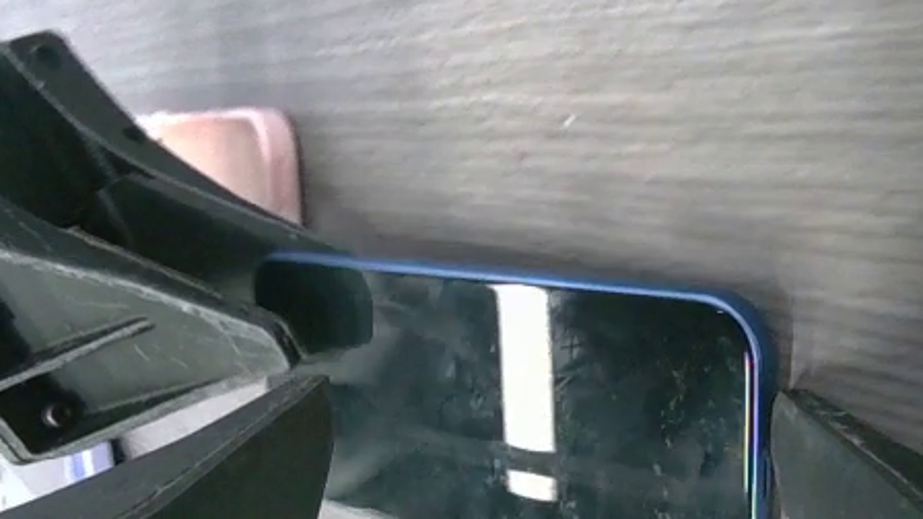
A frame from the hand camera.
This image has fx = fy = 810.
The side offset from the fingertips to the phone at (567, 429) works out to 0.4cm right.
